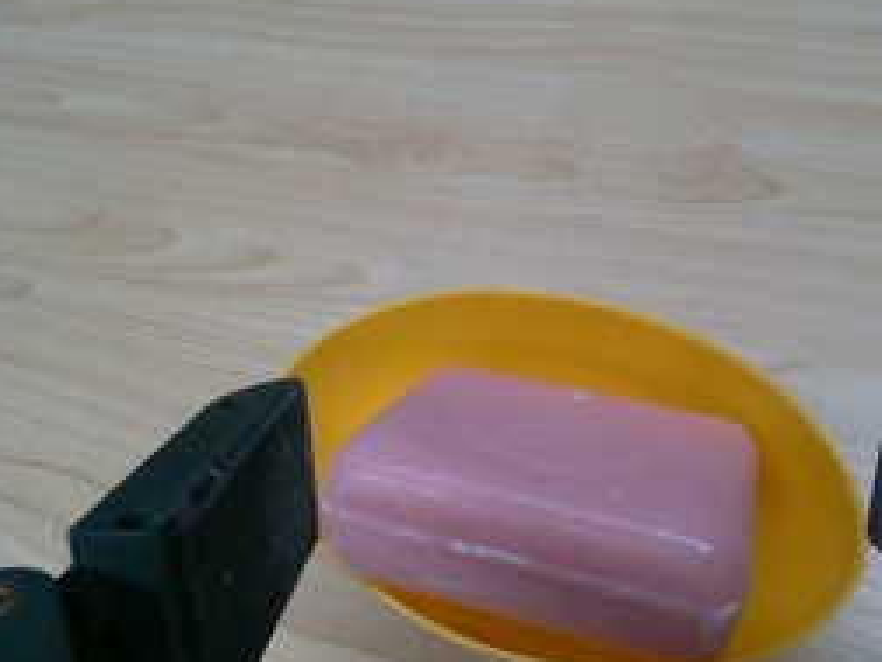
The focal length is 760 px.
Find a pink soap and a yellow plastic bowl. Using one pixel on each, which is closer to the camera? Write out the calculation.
Pink soap: pixel (540, 502), depth ≈ 13.1 cm
Yellow plastic bowl: pixel (554, 338), depth ≈ 17.4 cm
Comparison: 13.1 < 17.4
Closer: pink soap
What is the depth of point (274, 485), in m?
0.086
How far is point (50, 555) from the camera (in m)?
0.235
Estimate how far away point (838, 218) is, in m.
0.231
